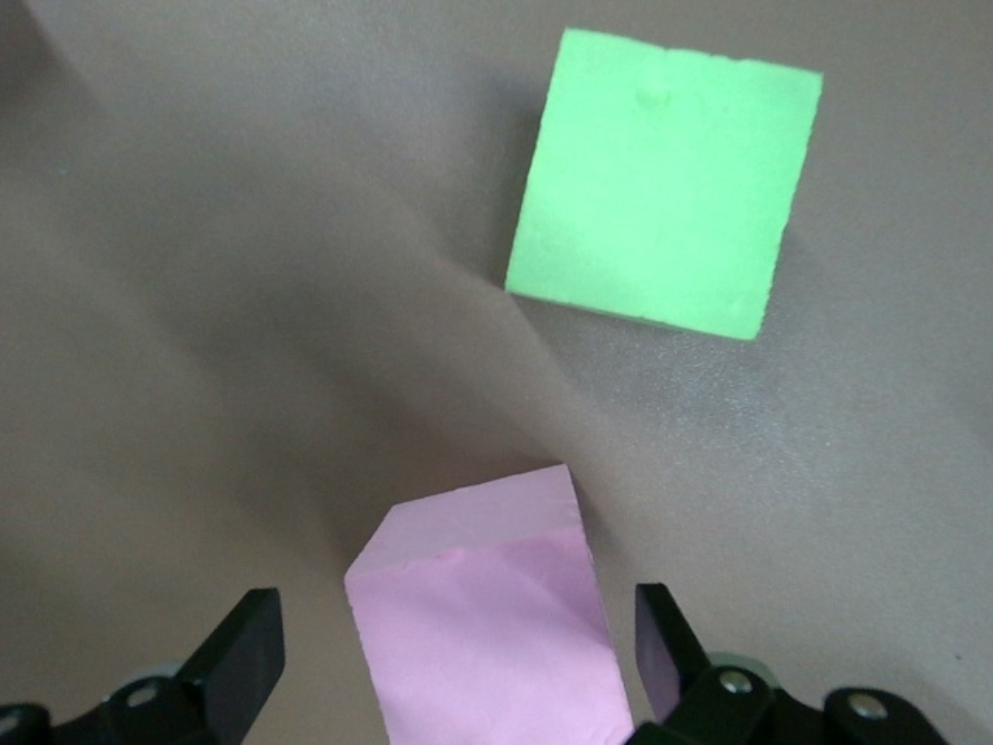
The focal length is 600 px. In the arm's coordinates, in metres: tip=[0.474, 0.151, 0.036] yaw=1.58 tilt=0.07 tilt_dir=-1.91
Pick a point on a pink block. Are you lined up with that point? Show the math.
Pink block: at (481, 621)
Going straight down, the gripper lands at: (460, 593)
Error right in the picture ≈ 0.008 m
Error up in the picture ≈ 0.003 m
Picture right, in the arm's axes = (cos(yaw), sin(yaw)) = (cos(1.58), sin(1.58)) = (-0.009, 1.000)
Picture up, in the arm's axes = (-sin(yaw), cos(yaw)) = (-1.000, -0.009)
Move = error right × picture right + error up × picture up = 0.008 × (-0.009, 1.000) + 0.003 × (-1.000, -0.009) = (-0.003, 0.008) m
Goal = tip + move = (0.474, 0.151) + (-0.003, 0.008) = (0.471, 0.159) m
Length of the move = √((-0.003)² + 0.008²) = 0.009 m
Lined up (within 0.02 m)? 0.009 < 0.02, so yes
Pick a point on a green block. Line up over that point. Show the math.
Green block: at (667, 179)
Going straight down, the gripper lands at: (460, 593)
Error right in the picture ≈ 0.051 m
Error up in the picture ≈ 0.106 m
Picture right, in the arm's axes = (cos(yaw), sin(yaw)) = (cos(1.58), sin(1.58)) = (-0.009, 1.000)
Picture up, in the arm's axes = (-sin(yaw), cos(yaw)) = (-1.000, -0.009)
Move = error right × picture right + error up × picture up = 0.051 × (-0.009, 1.000) + 0.106 × (-1.000, -0.009) = (-0.106, 0.050) m
Goal = tip + move = (0.474, 0.151) + (-0.106, 0.050) = (0.368, 0.201) m
Length of the move = √((-0.106)² + 0.050²) = 0.117 m
Lined up already (within 0.02 m)? 0.117 ≥ 0.02, so no
